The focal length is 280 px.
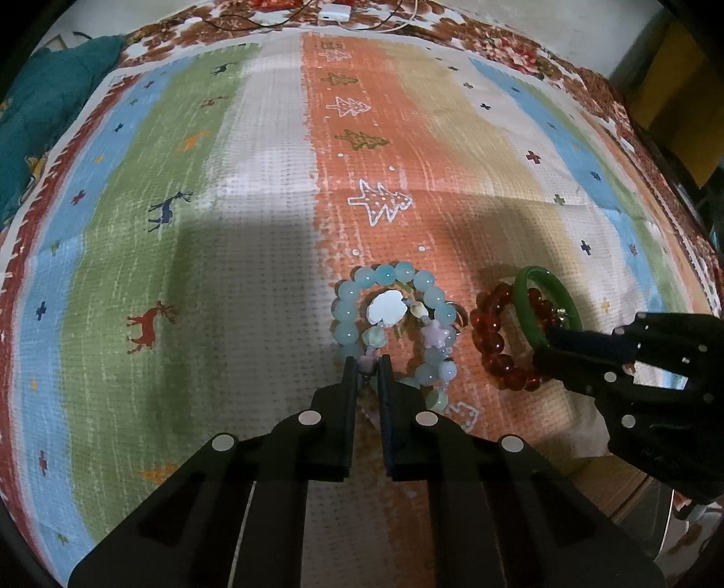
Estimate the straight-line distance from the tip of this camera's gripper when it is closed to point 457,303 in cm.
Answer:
6.5

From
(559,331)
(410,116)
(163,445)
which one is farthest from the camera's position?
(410,116)

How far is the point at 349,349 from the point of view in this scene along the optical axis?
0.434ft

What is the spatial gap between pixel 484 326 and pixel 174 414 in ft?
0.56

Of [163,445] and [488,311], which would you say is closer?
[163,445]

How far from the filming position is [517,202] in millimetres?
201

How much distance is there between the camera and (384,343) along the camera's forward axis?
0.13 meters

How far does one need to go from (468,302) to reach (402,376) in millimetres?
60

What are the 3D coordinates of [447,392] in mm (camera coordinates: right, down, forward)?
(40, 47, 131)

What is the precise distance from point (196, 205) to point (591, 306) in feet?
1.00

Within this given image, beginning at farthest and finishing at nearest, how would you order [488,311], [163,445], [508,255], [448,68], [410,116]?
[448,68], [410,116], [508,255], [488,311], [163,445]

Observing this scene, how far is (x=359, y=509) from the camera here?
0.331 feet

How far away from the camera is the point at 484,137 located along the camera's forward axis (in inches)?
9.37

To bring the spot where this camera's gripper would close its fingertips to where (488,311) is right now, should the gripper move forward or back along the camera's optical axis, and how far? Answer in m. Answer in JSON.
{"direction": "forward", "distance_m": 0.023}

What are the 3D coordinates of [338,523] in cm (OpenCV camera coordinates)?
(-1.3, 10.2, 9.6)

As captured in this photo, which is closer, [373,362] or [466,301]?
[373,362]

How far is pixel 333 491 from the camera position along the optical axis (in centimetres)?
10.3

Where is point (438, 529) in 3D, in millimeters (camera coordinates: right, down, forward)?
(15, 50, 43)

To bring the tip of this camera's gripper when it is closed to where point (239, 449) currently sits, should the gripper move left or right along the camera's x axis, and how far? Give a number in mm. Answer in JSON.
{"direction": "left", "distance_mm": 36}

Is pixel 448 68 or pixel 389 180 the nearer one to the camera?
pixel 389 180

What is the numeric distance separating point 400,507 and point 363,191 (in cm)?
18.4

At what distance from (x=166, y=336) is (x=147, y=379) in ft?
0.08

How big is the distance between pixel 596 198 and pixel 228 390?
0.41 metres

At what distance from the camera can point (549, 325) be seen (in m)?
0.16

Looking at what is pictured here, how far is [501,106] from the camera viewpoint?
0.950ft

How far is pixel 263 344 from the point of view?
4.95 inches

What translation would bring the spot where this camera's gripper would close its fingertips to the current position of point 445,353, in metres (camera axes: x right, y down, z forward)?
(0.039, -0.007, 0.002)
